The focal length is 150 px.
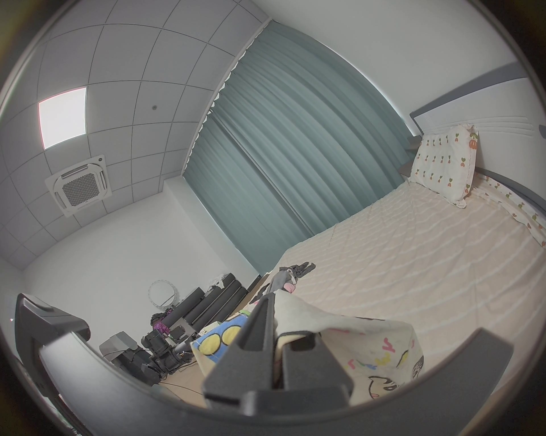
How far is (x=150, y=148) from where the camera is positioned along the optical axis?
1.746 metres

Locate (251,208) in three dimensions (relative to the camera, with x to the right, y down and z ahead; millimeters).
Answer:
(-341, -153, 2369)

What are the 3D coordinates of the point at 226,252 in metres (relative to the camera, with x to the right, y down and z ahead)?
(-0.924, 0.698, 2.855)

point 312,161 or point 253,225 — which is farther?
point 253,225

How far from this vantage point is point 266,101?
1.535 metres

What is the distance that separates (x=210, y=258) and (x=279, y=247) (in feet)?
4.978

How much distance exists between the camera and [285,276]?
1.063 m

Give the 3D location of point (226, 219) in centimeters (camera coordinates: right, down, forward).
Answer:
(-90.4, 3.2, 281.4)

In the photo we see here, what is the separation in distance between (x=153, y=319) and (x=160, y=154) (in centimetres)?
273.1

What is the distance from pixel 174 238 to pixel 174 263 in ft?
1.698

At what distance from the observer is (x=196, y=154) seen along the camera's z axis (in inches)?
98.61

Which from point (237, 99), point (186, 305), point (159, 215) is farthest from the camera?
point (159, 215)

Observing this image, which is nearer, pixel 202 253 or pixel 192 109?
pixel 192 109

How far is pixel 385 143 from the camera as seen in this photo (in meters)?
1.200

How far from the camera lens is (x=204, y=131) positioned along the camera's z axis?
7.188 feet

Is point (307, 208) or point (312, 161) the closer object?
point (312, 161)

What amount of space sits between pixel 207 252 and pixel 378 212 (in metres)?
2.919

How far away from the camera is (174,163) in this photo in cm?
249.9

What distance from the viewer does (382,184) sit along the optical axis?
4.401ft

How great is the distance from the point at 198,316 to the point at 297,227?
84.84 inches

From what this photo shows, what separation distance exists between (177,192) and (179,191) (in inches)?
1.75

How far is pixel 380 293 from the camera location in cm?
46.5

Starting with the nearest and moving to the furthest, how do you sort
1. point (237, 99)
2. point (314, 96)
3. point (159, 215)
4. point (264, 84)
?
point (314, 96)
point (264, 84)
point (237, 99)
point (159, 215)
